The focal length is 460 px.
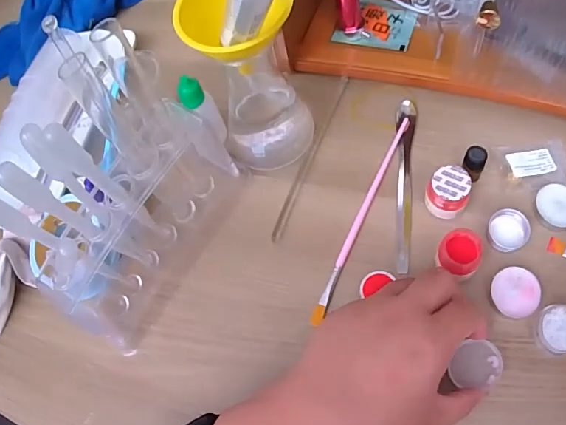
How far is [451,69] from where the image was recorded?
0.339 metres

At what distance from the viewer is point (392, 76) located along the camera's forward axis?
1.157 feet

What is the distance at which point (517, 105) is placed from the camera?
0.323 m

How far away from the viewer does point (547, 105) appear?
1.019 ft

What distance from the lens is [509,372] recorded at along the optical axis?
25.0 centimetres

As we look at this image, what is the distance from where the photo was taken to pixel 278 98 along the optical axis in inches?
12.97

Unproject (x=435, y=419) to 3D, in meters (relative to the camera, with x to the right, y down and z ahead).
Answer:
(0.075, 0.110, 0.211)

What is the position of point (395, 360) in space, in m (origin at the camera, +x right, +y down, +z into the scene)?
(0.051, 0.070, 0.204)

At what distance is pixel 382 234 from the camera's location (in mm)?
302

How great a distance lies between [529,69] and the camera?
0.330m

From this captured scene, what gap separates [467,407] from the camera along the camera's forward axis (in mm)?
225
